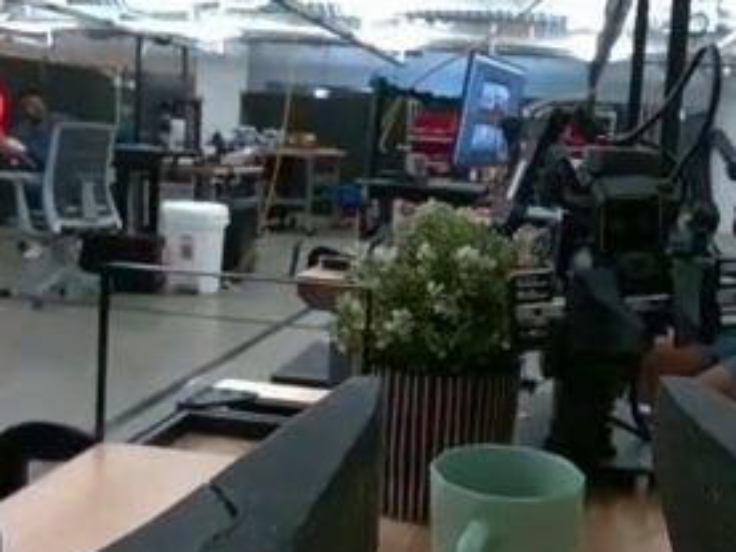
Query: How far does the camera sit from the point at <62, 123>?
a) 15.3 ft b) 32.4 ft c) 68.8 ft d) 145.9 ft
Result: a
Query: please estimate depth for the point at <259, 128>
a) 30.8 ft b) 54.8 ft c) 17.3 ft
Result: c
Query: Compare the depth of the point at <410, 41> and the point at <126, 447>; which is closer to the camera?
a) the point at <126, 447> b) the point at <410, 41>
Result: a
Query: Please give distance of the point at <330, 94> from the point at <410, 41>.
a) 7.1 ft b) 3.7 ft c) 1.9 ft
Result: c
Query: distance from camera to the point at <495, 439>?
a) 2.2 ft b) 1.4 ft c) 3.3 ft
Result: a
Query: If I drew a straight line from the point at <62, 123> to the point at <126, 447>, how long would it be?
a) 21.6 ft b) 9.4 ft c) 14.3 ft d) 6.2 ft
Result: c
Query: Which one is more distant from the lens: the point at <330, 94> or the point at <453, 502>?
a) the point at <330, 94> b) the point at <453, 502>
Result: a
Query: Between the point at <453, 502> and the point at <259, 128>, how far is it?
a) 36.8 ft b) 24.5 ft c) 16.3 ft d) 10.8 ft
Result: c
